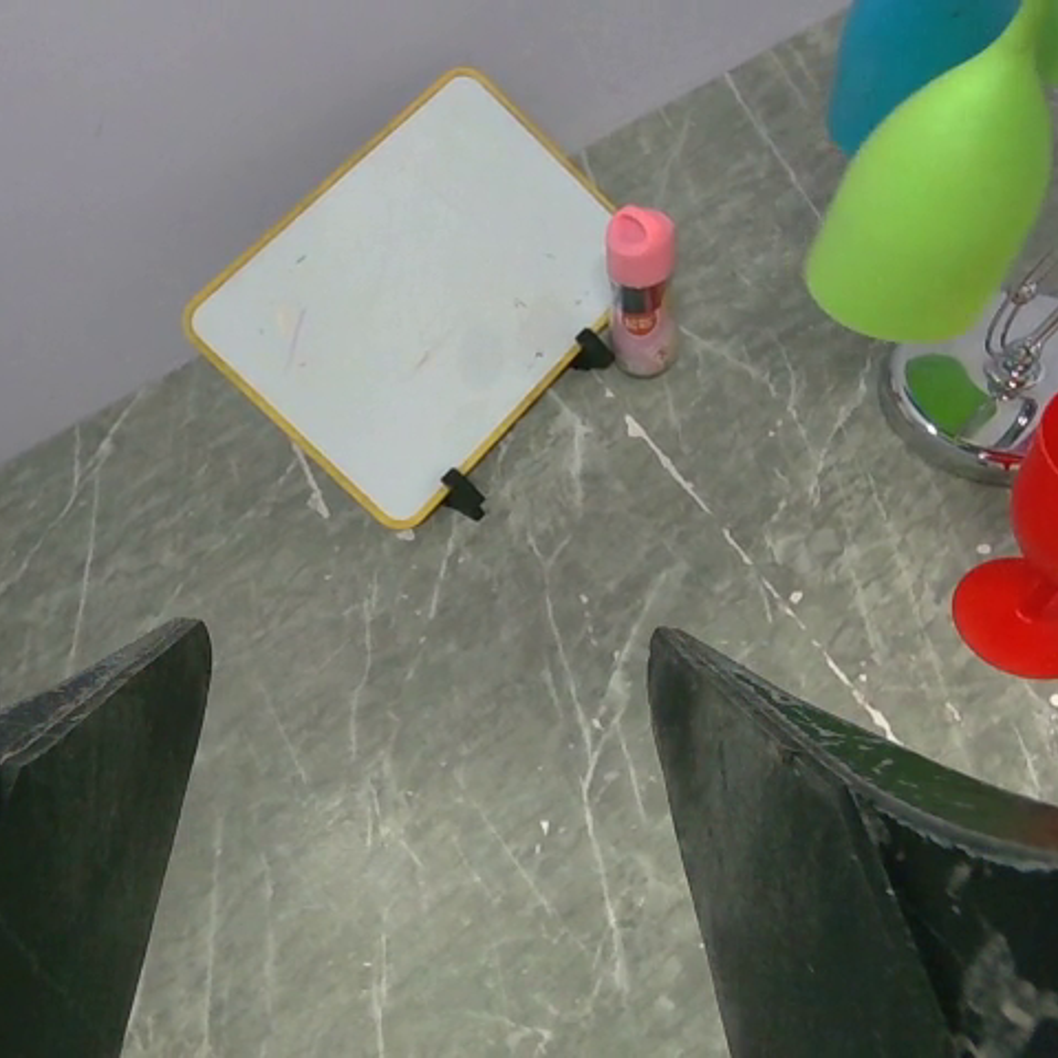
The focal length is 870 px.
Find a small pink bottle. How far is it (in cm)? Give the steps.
Pixel: (640, 232)
Endpoints: (613, 290), (668, 290)
Apparent size = 668 - 613 = 55 px
True size ≈ 3.5 cm
Depth = focal length * true size / apparent size = 870 * 3.5 / 55 = 55.4 cm
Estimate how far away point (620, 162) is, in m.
0.748
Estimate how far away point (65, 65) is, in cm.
54.8
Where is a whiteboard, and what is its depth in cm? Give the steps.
Pixel: (404, 314)
Endpoints: (317, 190), (534, 400)
Apparent size = sqrt((534 - 317)^2 + (400 - 190)^2) = 302 px
True size ≈ 21.1 cm
Depth = focal length * true size / apparent size = 870 * 21.1 / 302 = 60.8 cm
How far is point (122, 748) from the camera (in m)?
0.108
